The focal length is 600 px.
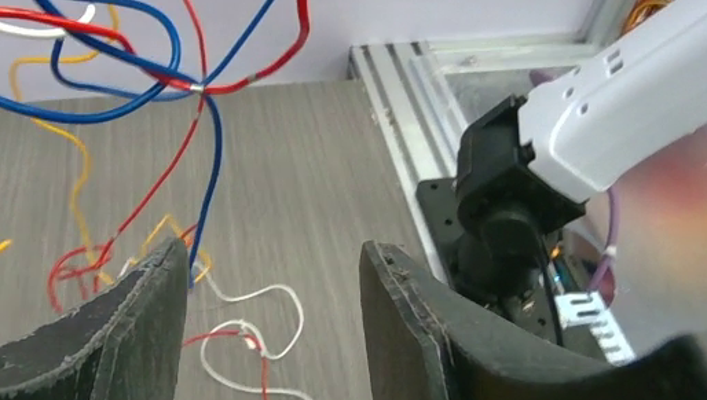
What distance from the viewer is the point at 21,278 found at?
1.450 ft

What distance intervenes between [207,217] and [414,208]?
182 mm

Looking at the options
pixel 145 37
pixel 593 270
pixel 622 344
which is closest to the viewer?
pixel 622 344

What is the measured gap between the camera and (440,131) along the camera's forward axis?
0.603 meters

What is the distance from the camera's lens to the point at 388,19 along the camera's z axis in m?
0.662

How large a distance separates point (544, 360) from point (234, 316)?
39.5 centimetres

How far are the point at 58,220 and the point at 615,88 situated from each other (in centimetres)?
42.4

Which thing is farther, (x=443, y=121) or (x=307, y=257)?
(x=443, y=121)

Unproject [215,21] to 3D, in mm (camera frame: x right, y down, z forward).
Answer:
(-146, -188, 608)

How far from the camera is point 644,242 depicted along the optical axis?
1.768 ft

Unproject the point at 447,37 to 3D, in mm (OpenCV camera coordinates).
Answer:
(108, -190, 702)

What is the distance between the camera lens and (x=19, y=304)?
0.427 m

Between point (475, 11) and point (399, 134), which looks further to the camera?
point (475, 11)

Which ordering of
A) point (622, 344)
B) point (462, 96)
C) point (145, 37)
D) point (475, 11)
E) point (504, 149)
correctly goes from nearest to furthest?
point (504, 149)
point (622, 344)
point (145, 37)
point (462, 96)
point (475, 11)

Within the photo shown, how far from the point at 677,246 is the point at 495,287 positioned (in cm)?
19.4

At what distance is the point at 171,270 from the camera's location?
0.118 metres

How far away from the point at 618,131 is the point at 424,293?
275mm

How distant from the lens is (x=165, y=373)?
0.367 feet

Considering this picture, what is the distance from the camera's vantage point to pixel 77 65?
0.579m

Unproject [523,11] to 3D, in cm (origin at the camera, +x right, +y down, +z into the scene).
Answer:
(19.3, -21.7, 69.7)

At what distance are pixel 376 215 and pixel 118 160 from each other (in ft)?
0.791

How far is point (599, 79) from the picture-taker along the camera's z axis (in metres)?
0.344

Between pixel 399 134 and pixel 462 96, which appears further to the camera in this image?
pixel 462 96
